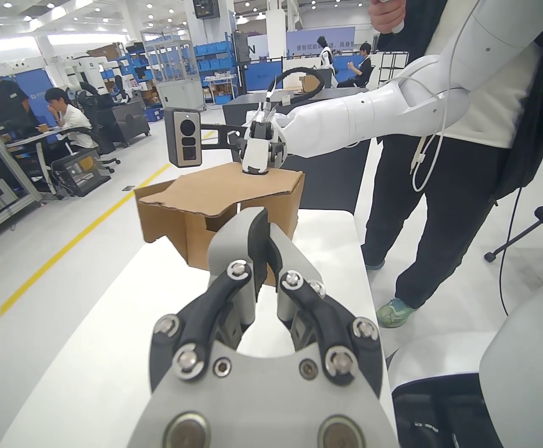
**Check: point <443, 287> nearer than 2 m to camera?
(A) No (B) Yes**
(B)

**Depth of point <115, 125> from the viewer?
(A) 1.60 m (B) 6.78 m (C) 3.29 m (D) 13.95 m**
(C)

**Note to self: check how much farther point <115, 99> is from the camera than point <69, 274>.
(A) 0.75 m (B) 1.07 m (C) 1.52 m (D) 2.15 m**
(D)

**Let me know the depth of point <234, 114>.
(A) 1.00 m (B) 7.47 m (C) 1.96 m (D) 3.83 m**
(A)

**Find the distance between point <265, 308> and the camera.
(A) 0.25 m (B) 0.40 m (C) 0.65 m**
(B)

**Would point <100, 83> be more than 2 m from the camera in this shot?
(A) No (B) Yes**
(B)

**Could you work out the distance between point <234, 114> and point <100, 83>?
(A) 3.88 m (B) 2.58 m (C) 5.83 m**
(A)

